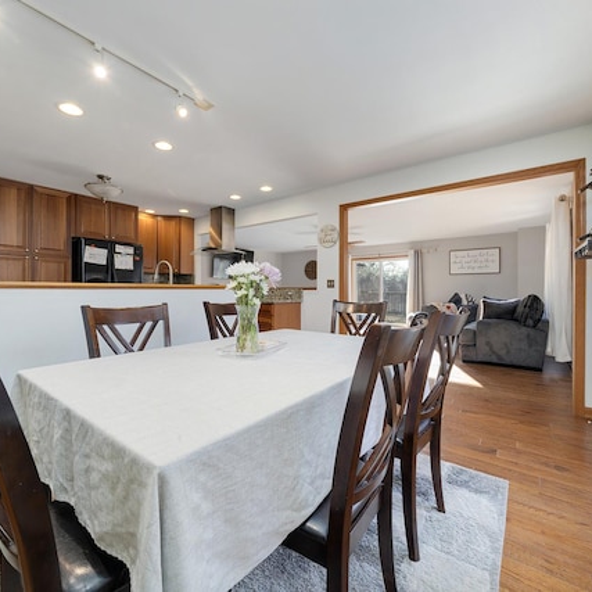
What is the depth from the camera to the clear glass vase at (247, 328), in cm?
146.9
